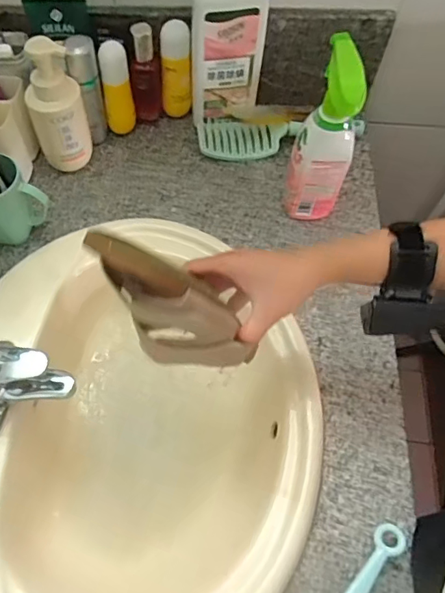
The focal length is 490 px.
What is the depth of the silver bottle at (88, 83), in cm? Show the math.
Edge pixels: (76, 35), (95, 144)
Actual size ≈ 16.6 cm
Size in the image = √((95 − 76)² + (144 − 35)²) = 111 px
Depth = focal length × actual size / size in the image = 490 × 16.6 / 111 = 73.3 cm
